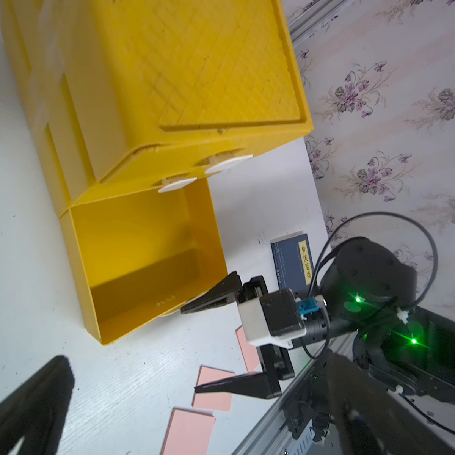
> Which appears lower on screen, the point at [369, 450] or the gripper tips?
The point at [369, 450].
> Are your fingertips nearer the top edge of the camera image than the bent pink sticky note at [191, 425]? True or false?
True.
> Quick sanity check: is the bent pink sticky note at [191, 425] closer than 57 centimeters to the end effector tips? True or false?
True.
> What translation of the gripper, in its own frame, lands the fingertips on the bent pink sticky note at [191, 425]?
Left by 2.1 centimeters, down by 32.0 centimeters, forward by 14.4 centimeters.
